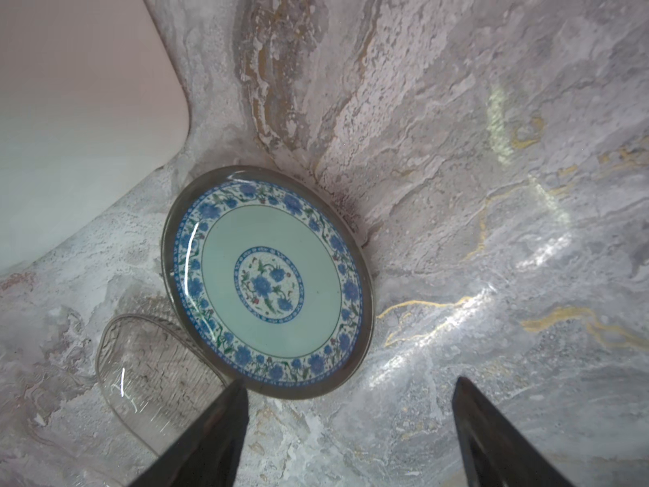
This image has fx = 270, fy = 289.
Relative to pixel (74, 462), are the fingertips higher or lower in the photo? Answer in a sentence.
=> In the photo, the fingertips appear higher than pixel (74, 462).
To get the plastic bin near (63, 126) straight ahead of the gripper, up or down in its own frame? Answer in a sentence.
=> To aim directly at the plastic bin near (63, 126), the end effector must shift, in its own frame, up.
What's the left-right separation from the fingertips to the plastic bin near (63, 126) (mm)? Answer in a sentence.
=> In the left-right direction, the plastic bin near (63, 126) is displaced from the claw by 212 millimetres left.
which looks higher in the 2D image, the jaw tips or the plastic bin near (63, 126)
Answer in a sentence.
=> The plastic bin near (63, 126) is higher in the 2D image.
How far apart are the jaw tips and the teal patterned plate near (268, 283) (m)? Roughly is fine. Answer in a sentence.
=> Measured at the fingertips, my distance to the teal patterned plate near (268, 283) is 0.11 metres.
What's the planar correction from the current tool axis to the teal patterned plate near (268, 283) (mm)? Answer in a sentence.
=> To line the gripper up with the teal patterned plate near (268, 283) in its own frame, it should move 55 millimetres left and 22 millimetres down.
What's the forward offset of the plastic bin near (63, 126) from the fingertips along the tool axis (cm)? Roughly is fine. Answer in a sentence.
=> The forward distance from the fingertips along the approach axis to the plastic bin near (63, 126) is 15 centimetres.
